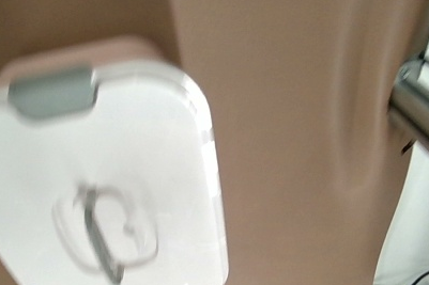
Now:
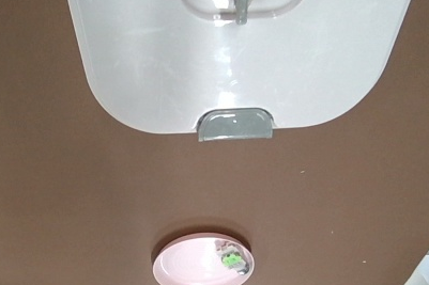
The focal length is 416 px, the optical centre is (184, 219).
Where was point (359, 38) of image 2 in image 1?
[202, 264]
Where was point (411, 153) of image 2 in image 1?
[308, 266]
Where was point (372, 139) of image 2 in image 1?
[274, 263]
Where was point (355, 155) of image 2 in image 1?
[265, 275]
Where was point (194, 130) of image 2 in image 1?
out of view
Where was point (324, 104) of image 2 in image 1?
out of view
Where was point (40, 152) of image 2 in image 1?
out of view
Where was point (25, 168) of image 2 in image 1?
out of view
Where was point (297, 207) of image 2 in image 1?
out of view
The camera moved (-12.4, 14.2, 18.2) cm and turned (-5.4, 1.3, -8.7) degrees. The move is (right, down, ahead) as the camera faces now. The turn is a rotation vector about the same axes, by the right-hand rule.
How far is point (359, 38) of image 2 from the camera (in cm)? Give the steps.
Same point in image 1: (202, 264)
Lens distortion: small
Without the rotation = (202, 264) rotated by (5.4, -1.3, 8.7) degrees = (188, 226)
Shift in y = 226 - 38 = 188 px
Pixels from centre = 226 - 219 = 7 px
Depth = (focal length * move down - pixels from centre * move ahead) / shift = (416 * 14.2 - 7 * 18.2) / 188 = (5907.2 - 127.4) / 188 = 5779.8 / 188 = 30.7 cm
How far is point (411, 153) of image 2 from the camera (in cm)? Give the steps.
Same point in image 1: (308, 266)
Lens distortion: small
Without the rotation = (308, 266) rotated by (5.4, -1.3, 8.7) degrees = (291, 244)
Shift in x = 291 - 411 = -120 px
Pixels from centre = 291 - 184 = 107 px
Depth = (focal length * move right - pixels from centre * move ahead) / shift = (416 * (-12.4) - 107 * 18.2) / (-120) = (-5158.4 - 1947.4) / (-120) = -7105.8 / (-120) = 59.2 cm
